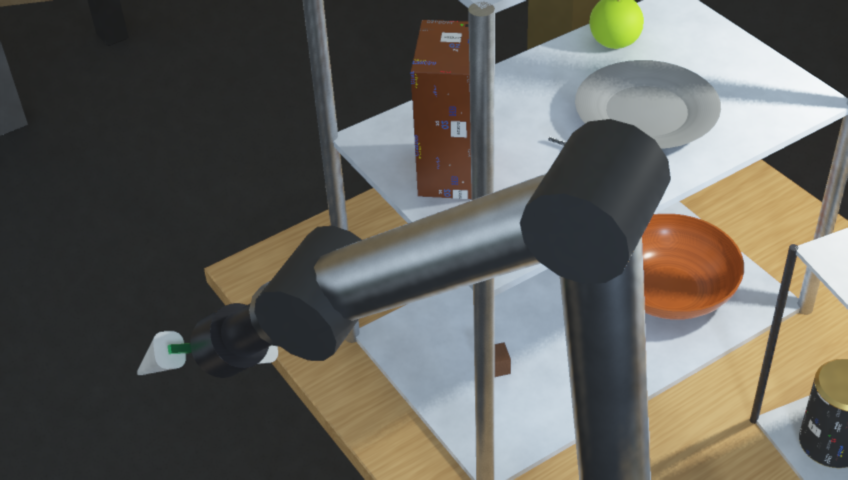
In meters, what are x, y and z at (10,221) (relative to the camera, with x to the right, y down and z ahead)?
(-0.999, -0.045, 3.028)

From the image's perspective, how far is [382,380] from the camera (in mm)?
1537

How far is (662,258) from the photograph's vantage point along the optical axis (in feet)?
5.407

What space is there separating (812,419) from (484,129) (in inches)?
23.42

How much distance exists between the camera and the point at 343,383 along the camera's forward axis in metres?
1.536

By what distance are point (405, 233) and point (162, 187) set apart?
2266 millimetres

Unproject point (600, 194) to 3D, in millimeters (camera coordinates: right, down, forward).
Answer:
(111, -29, 786)

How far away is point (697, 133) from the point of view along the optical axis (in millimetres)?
1321

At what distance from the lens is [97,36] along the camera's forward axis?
358.1 cm

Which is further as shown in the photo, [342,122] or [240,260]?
[342,122]

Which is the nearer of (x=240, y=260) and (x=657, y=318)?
(x=657, y=318)

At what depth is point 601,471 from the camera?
980 mm

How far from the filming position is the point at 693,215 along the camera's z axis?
1.715 metres

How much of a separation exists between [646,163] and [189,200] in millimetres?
2352

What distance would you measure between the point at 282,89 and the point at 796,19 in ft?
4.743

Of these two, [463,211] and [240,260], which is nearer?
[463,211]

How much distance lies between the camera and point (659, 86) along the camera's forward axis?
139.6cm
